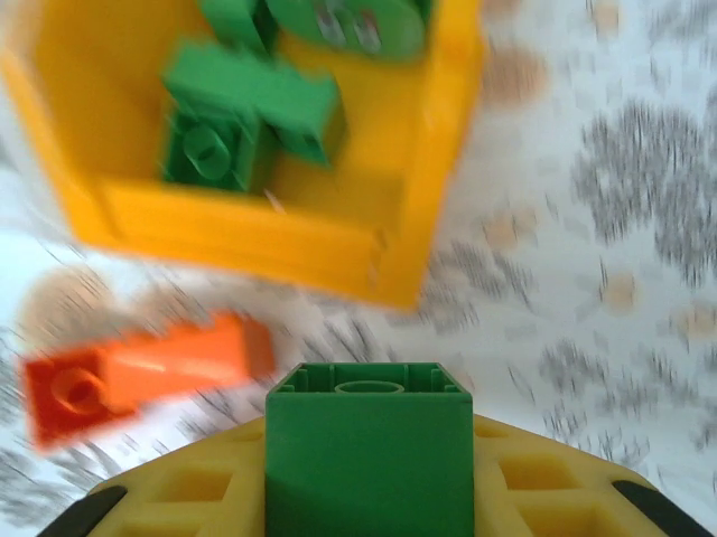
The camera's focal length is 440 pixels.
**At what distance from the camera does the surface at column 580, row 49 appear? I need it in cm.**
Maybe 18.1 cm.

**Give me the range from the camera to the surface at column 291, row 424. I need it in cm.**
That's 6.1 cm.

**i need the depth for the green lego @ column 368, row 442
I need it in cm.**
6.1 cm from the camera.

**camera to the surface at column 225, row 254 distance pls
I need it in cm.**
That's 14.2 cm.

